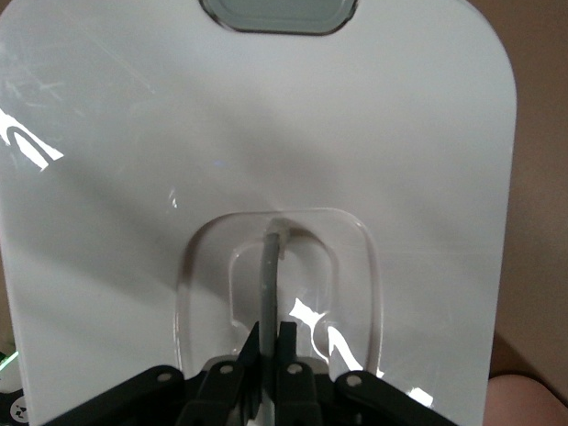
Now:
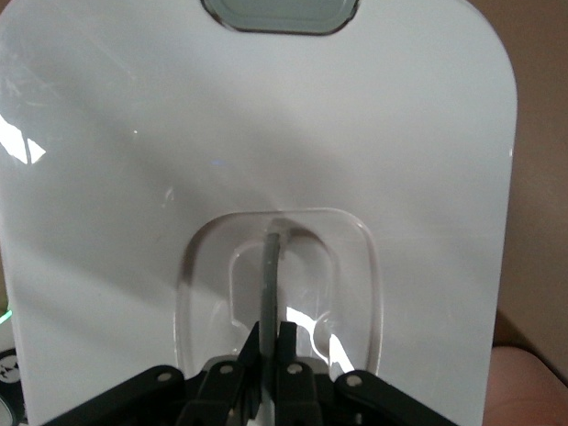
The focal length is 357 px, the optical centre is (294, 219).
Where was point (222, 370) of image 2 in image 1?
on the gripper
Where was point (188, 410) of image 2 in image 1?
on the gripper
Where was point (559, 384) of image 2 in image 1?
[563, 411]
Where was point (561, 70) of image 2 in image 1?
[557, 121]
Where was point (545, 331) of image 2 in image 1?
[548, 359]
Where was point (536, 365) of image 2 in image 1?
[541, 394]
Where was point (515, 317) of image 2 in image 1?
[518, 346]
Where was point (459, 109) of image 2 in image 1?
[481, 204]
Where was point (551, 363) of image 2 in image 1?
[554, 388]
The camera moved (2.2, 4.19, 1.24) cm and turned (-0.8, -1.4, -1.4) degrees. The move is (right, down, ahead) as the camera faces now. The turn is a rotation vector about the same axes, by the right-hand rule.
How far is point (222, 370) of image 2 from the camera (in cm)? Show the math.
In image 1: it moves with the camera, so can't triangulate
Depth ~ 11.8 cm
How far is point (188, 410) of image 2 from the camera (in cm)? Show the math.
In image 1: it moves with the camera, so can't triangulate
Depth ~ 9.0 cm
